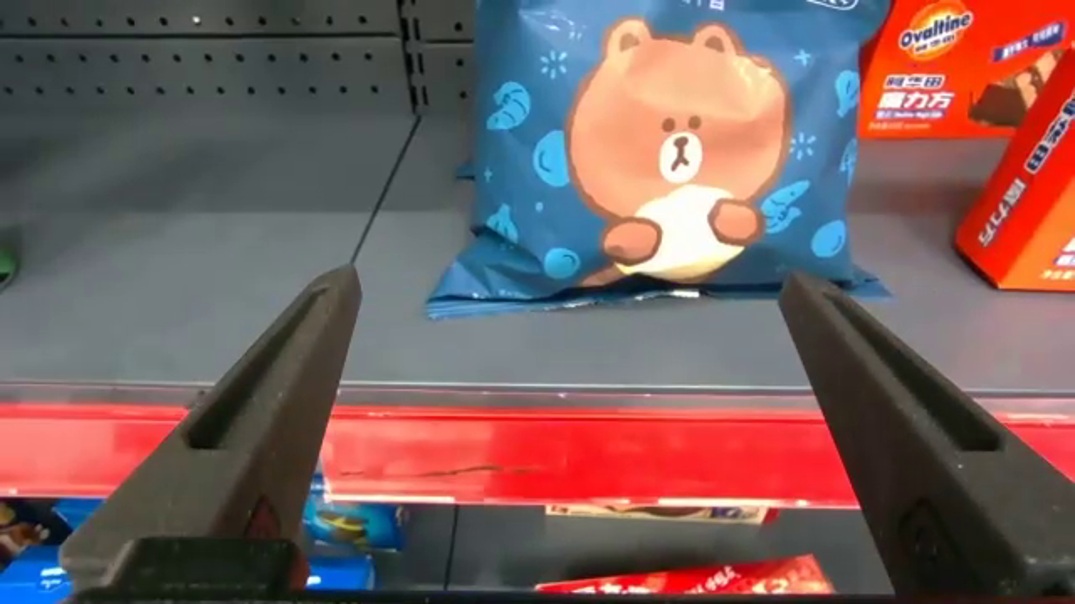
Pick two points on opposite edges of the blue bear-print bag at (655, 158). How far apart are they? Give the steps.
True size ≈ 14.7 cm
Edges: (474, 158), (855, 158)
Size in the image = 855 - 474 = 381 px
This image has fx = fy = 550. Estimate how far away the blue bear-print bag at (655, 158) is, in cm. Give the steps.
Distance = focal length × true size / size in the image = 550 × 14.7 / 381 = 21.2 cm
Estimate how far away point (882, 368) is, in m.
0.091
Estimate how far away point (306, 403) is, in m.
0.093
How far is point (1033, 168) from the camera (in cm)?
22.3
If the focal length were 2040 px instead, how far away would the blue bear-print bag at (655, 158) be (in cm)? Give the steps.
Distance = focal length × true size / size in the image = 2040 × 14.7 / 381 = 78.7 cm
